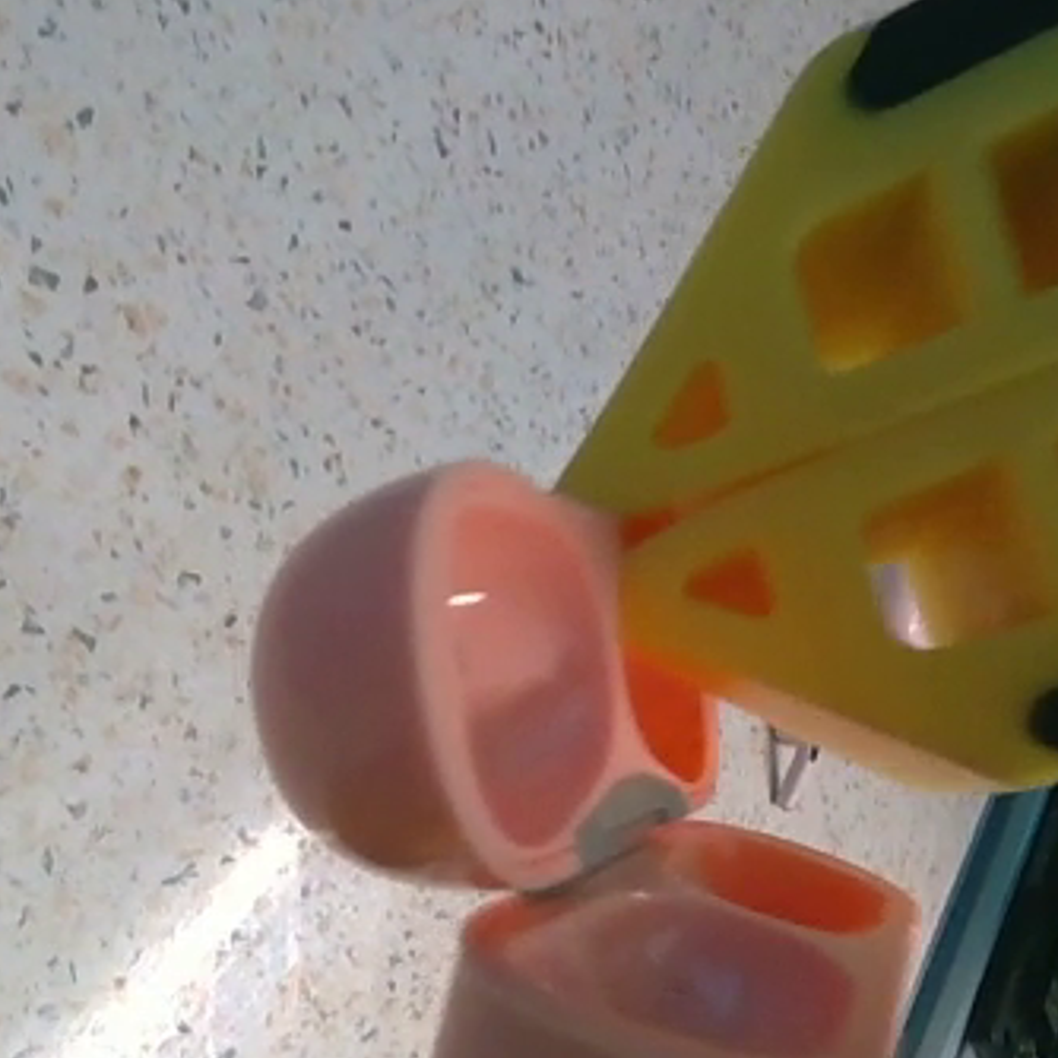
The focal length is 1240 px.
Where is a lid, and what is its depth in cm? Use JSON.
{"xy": [460, 717], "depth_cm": 6.2}
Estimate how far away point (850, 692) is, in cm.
8.1
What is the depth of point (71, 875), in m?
0.20
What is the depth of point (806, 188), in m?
0.08
